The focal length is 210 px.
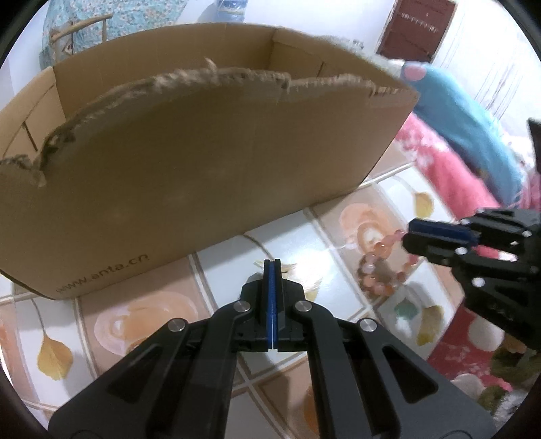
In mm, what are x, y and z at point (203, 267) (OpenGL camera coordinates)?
(-44, -33, -125)

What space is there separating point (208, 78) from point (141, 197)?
1.88 inches

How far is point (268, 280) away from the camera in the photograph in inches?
3.88

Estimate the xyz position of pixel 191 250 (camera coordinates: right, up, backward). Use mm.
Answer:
(-51, -22, -123)

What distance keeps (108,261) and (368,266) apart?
0.172 m

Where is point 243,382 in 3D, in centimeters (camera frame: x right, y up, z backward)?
(-1.6, -9.4, -9.0)

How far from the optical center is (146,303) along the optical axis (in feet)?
0.337

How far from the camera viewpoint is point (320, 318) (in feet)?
0.231

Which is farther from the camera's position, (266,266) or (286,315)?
(266,266)

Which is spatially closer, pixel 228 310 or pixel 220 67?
pixel 228 310

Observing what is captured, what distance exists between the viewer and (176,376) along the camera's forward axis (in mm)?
47

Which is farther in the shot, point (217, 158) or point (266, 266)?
point (266, 266)

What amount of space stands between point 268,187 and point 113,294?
4.75 inches

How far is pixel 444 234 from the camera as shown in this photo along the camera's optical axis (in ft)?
0.363

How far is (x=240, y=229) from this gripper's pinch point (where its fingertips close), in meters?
0.034

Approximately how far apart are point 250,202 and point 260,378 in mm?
102

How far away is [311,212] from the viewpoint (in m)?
0.167

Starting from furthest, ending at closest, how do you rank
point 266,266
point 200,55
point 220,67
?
point 220,67, point 200,55, point 266,266

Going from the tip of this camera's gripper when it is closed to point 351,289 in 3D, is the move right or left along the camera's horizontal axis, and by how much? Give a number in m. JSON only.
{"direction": "right", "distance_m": 0.057}

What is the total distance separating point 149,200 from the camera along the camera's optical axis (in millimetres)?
69

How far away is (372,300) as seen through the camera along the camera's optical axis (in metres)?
0.133

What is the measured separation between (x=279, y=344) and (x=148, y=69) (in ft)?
0.927

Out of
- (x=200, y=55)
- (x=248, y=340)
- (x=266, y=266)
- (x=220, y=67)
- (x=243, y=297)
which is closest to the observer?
(x=248, y=340)

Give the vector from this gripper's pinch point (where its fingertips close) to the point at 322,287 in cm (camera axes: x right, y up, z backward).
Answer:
(3.4, -1.4, -0.3)

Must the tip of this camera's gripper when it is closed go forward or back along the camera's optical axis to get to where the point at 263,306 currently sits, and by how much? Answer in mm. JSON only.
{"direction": "back", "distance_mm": 50}

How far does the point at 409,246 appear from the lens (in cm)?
12.4
